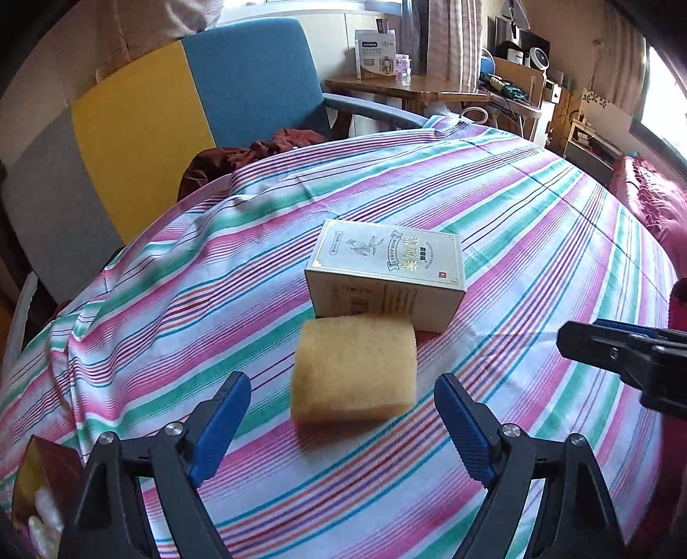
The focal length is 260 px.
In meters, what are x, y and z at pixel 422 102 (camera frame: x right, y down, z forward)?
(0.249, -0.612, 0.619)

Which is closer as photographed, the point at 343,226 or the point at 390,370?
the point at 390,370

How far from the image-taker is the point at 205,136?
56.1 cm

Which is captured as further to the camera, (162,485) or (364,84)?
(364,84)

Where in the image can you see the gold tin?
(39,485)

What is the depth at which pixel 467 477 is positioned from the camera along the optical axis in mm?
119

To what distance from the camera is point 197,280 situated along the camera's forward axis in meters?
0.210

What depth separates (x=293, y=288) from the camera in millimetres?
212

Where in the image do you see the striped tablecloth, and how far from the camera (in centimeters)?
(536,240), 23.2 centimeters

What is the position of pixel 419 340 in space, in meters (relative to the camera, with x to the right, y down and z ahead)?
(0.055, 0.028, 0.180)

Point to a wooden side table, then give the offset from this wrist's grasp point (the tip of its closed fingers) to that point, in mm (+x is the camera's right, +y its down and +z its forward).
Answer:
[407,83], offset (245, -841, 579)

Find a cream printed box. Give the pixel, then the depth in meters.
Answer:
(386, 271), 0.153 meters

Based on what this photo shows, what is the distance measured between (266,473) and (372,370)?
0.299 feet

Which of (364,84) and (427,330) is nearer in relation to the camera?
(427,330)

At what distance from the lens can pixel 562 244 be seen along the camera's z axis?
22.6 centimetres

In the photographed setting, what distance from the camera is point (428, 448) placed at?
13.4 cm

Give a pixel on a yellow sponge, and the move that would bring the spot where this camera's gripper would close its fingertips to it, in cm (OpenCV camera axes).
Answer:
(354,371), offset (0.7, 0.2, 0.3)

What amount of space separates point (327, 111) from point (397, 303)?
2.819 ft

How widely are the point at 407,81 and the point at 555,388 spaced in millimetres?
1109

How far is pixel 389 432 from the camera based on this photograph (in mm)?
143

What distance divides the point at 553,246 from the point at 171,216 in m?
0.480

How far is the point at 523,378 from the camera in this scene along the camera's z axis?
5.97 inches

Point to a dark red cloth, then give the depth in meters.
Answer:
[258, 150], 0.429 meters
